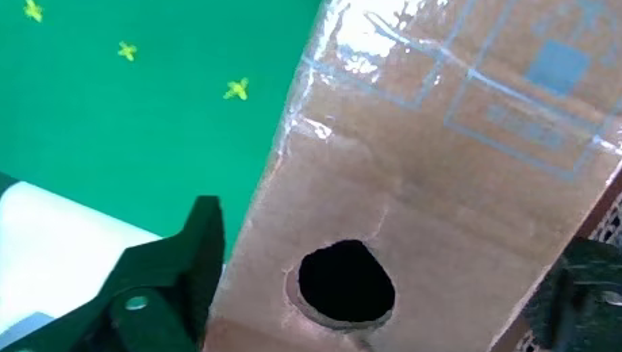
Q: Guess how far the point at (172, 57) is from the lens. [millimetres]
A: Around 348 mm.
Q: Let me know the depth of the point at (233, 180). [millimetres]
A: Around 382 mm.
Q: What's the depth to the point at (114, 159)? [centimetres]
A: Around 39.2 cm.
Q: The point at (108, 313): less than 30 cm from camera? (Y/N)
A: Y.
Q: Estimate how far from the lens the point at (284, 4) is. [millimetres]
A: Around 321 mm.
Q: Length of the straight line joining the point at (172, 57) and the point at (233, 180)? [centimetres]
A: Around 8.5 cm.
